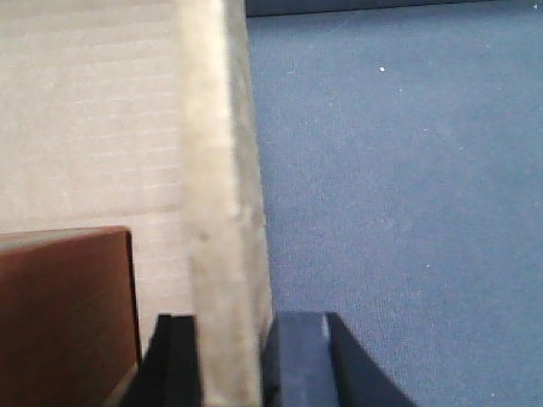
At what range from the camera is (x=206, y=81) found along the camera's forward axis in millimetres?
74

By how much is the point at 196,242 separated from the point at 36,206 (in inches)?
8.34

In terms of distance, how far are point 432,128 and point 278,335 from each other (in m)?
0.539

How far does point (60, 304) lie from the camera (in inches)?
5.27

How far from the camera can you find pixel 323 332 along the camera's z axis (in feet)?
0.328

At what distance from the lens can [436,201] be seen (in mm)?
563

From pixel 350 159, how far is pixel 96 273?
0.440 m

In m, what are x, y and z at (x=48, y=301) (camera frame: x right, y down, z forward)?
(-0.048, 0.021, 0.128)

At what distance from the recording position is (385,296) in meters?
0.522

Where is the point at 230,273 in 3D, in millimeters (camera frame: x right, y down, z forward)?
(-5, 9, 73)

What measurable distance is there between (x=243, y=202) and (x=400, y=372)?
450mm

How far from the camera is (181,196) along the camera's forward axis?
272 millimetres

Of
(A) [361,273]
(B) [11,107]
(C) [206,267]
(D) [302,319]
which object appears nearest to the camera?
(C) [206,267]

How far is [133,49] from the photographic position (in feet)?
0.875

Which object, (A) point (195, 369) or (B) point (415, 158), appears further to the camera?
(B) point (415, 158)

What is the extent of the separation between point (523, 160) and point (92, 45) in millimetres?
451

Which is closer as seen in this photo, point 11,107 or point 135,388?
point 135,388

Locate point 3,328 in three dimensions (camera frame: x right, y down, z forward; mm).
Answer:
(-52, 24, 114)

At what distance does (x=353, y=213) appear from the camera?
55.6 centimetres

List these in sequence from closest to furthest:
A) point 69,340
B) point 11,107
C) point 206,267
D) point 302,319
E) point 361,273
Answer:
1. point 206,267
2. point 302,319
3. point 69,340
4. point 11,107
5. point 361,273

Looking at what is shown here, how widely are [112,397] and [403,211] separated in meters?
0.416

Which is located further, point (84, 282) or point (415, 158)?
point (415, 158)

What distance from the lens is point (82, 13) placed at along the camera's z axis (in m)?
0.265
